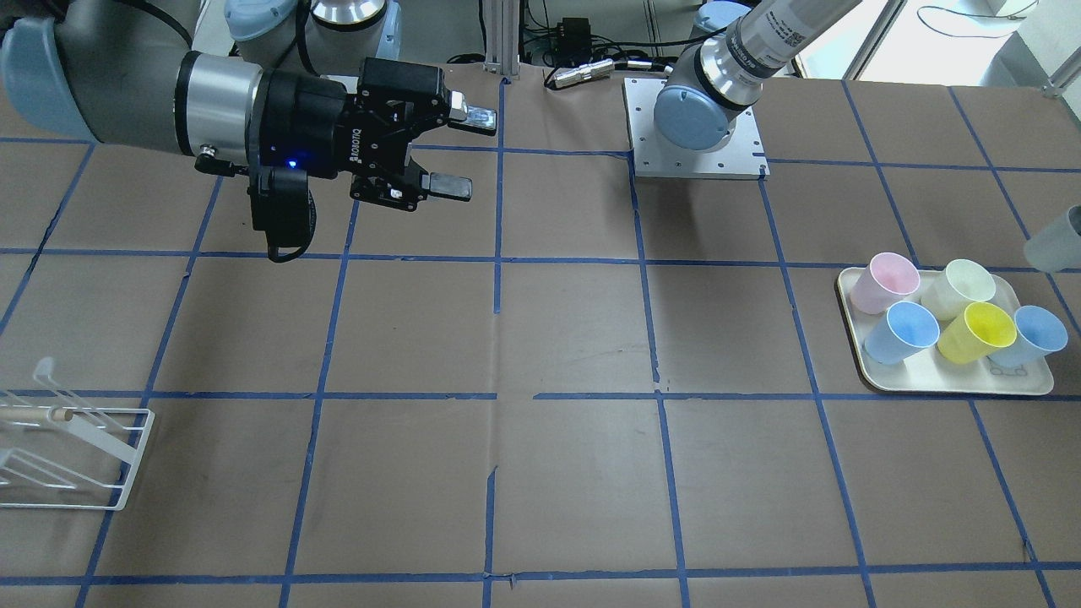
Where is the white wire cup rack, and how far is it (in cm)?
(57, 453), 78.0 cm
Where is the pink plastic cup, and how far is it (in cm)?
(886, 278), 93.7 cm
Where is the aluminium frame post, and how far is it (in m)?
(501, 17), 1.092 m
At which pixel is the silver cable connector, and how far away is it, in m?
(605, 67), 1.200 m
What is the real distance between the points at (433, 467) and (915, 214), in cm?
94.5
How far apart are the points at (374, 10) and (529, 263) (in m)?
0.45
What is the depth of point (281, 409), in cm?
82.9
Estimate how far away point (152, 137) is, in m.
0.42
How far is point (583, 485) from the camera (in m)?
0.80
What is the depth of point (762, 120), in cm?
115.9
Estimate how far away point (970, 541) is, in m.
0.78
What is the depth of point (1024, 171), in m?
1.12
